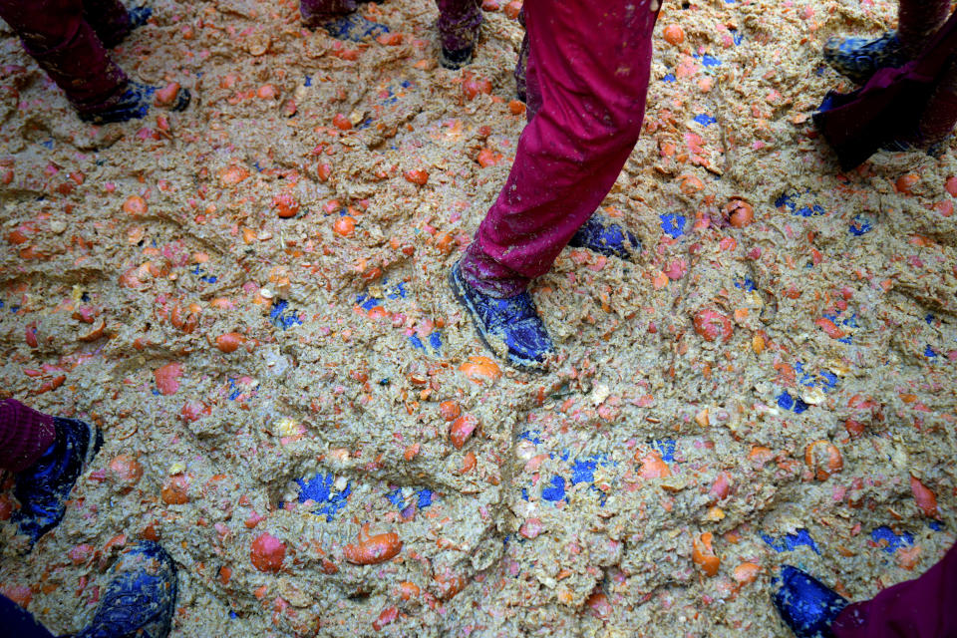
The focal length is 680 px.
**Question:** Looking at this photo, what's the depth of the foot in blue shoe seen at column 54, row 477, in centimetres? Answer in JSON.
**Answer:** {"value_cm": 128}

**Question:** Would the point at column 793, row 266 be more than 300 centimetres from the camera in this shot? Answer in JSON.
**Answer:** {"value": false}

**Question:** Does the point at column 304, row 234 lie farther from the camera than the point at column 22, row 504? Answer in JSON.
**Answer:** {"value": true}

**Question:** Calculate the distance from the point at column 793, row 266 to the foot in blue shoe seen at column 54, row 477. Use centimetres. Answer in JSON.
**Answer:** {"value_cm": 157}

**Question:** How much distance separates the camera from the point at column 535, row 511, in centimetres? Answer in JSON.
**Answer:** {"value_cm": 127}

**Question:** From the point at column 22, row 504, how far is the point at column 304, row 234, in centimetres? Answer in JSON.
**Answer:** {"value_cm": 77}

